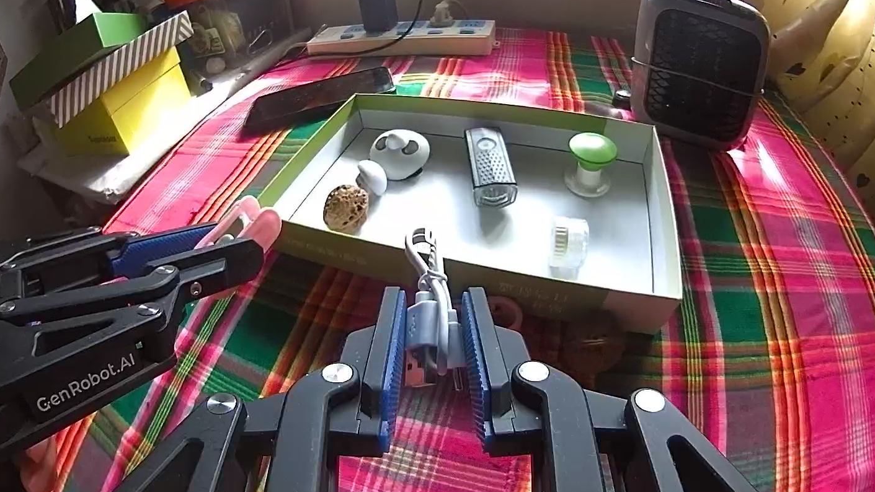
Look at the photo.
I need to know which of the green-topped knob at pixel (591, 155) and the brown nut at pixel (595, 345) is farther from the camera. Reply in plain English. Of the green-topped knob at pixel (591, 155) and the brown nut at pixel (595, 345), the one farther from the camera is the green-topped knob.
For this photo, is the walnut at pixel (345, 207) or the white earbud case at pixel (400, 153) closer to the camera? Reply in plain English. Of the walnut at pixel (345, 207) and the white earbud case at pixel (400, 153), the one in front from the camera's view is the walnut.
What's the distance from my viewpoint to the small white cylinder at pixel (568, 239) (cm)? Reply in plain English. The camera is separated from the small white cylinder at pixel (568, 239) by 19 cm.
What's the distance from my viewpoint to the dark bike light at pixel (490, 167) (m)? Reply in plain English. The dark bike light at pixel (490, 167) appears at a camera distance of 0.24 m.
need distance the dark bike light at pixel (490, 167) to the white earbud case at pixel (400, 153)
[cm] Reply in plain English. The dark bike light at pixel (490, 167) and the white earbud case at pixel (400, 153) sit about 7 cm from each other.
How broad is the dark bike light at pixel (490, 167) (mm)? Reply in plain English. To fit around the dark bike light at pixel (490, 167), the fingers should spread 25 mm.
